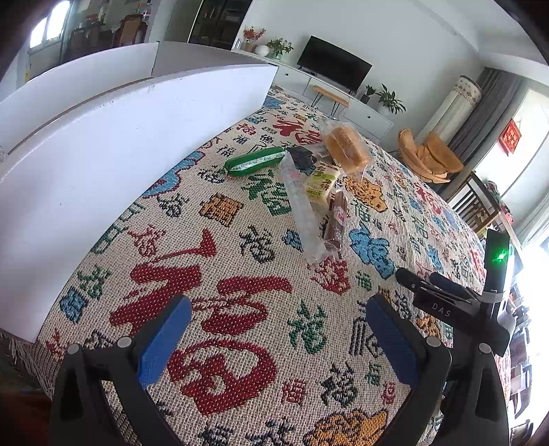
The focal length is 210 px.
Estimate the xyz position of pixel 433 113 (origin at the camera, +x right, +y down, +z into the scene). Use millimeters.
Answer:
(2194, -1584, 2071)

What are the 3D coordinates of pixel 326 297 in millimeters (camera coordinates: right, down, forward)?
(47, 67, 180)

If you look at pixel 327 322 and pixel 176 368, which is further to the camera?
pixel 327 322

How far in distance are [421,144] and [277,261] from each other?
9.788ft

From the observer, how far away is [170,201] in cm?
18.4

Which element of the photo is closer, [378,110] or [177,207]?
[177,207]

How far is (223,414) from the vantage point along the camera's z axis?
0.302ft

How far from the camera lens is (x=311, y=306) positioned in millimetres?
169

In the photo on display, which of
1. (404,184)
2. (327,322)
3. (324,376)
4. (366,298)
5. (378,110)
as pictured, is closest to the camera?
(324,376)

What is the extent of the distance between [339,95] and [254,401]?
9.687ft

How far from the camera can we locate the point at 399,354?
0.064 m

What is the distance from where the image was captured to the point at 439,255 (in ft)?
1.067

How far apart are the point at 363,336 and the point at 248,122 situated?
360 millimetres

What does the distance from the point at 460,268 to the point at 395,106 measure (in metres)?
2.800

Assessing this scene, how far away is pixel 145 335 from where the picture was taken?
66 mm

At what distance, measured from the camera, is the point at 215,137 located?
0.279 m

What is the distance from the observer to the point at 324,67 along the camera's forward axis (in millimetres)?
2245

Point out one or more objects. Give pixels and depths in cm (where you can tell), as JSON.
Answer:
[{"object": "patterned tablecloth", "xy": [239, 274], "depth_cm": 16.5}, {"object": "brown bar", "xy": [335, 222], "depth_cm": 23.3}, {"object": "long clear packet", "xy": [302, 212]}, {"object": "white foam board wall", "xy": [102, 152]}, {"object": "bagged bread loaf", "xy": [345, 148], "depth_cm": 30.7}, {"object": "small dark pack", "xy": [302, 155], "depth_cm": 30.6}]
